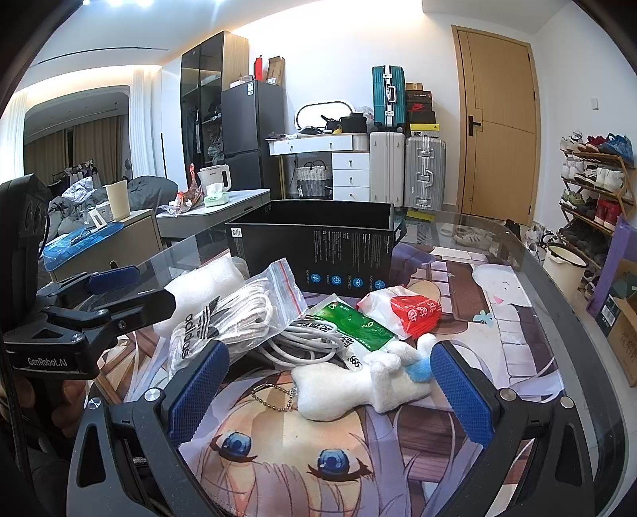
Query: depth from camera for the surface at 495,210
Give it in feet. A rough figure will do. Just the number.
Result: 7
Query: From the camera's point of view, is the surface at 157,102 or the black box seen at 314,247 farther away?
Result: surface at 157,102
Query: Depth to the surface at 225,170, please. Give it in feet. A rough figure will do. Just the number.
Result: 4
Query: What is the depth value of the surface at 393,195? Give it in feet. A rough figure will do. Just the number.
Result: 7
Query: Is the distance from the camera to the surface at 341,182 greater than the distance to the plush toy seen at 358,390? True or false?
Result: True.
